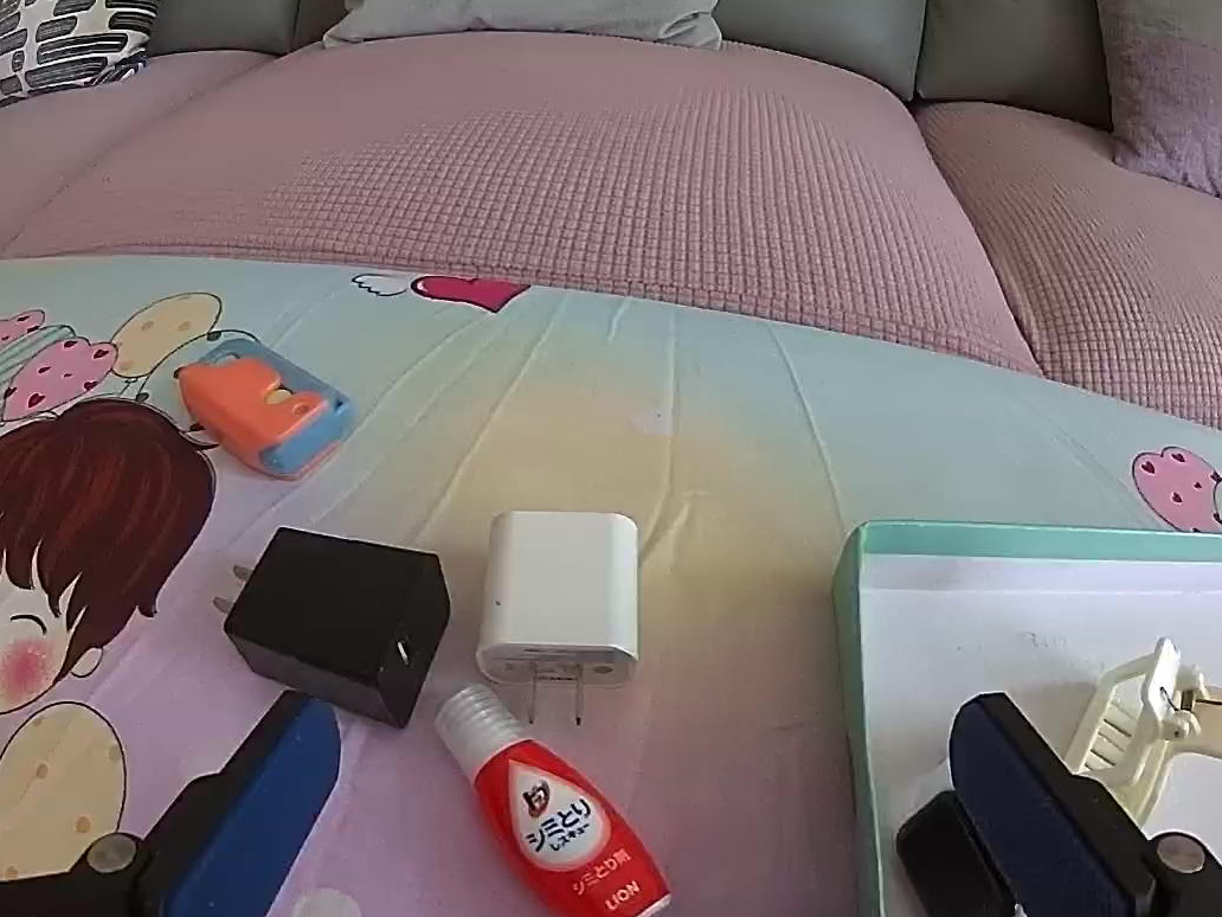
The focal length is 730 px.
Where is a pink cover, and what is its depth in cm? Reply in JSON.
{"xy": [1159, 294], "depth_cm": 38.4}
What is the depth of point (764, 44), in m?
0.68
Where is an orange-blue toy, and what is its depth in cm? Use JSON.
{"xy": [271, 411], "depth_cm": 23.0}
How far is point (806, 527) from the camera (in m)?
0.23
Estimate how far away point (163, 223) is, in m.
0.37
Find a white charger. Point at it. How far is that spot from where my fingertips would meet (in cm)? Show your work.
Where the fingertips would meet: at (638, 681), depth ≈ 13.1 cm
White charger: at (560, 572), depth ≈ 19.1 cm
Forward = object depth − fingertip depth = 19.1 − 13.1 = 6.0 cm
Right of the fingertips ≈ -2.1 cm
Down from the fingertips ≈ -1.3 cm
Distance = √(forward² + right² + down²) = √(6.0² + (-2.1)² + (-1.3)²) = 6.5 cm
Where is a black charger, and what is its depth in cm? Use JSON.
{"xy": [343, 620], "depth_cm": 17.2}
